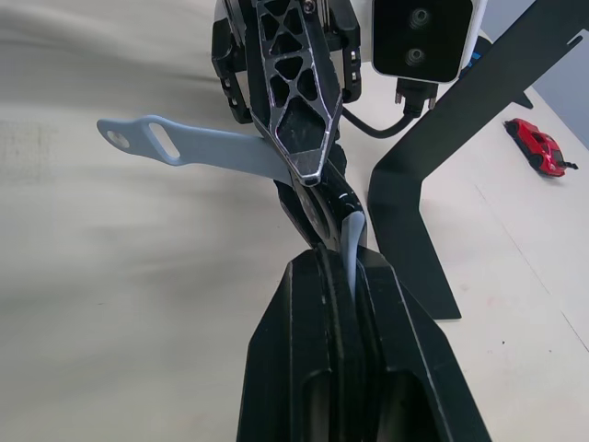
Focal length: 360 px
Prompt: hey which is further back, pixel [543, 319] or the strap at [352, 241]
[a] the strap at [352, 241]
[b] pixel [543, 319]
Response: [b]

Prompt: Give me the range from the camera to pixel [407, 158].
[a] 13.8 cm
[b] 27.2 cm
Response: [b]

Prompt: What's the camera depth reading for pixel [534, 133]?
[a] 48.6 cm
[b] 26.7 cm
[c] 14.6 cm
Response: [a]

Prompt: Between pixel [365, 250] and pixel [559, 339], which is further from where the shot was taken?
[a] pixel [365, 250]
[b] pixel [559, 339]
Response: [b]

